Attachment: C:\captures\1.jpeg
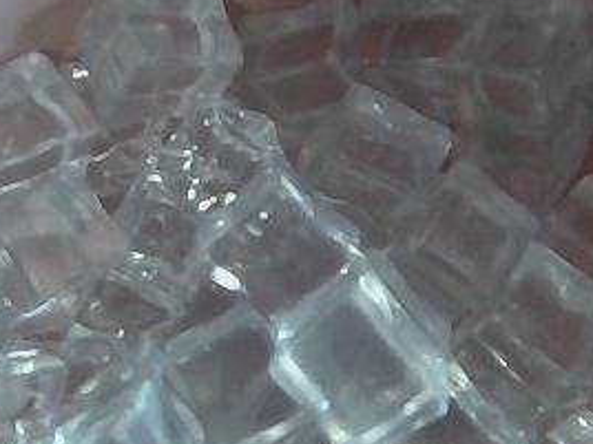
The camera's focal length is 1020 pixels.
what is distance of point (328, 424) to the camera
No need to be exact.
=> 173 mm
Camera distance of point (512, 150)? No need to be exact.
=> 191 mm
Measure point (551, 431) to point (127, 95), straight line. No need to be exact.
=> 102 mm
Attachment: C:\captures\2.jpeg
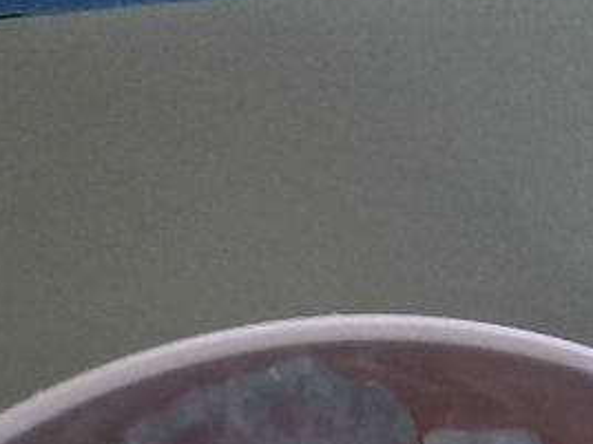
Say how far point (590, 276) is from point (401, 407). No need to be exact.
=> 87 mm
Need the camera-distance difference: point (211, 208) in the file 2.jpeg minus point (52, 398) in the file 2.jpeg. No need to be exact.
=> 102 mm
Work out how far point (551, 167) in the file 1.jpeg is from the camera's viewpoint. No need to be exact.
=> 192 mm
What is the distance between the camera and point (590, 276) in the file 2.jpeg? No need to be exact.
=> 246 mm
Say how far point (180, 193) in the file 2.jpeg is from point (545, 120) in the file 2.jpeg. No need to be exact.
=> 88 mm
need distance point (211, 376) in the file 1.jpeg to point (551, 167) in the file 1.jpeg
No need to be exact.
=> 74 mm
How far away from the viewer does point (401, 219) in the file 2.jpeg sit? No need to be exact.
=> 241 mm
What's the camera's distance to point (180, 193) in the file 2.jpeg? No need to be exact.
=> 236 mm
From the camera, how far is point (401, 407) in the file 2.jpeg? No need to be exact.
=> 177 mm
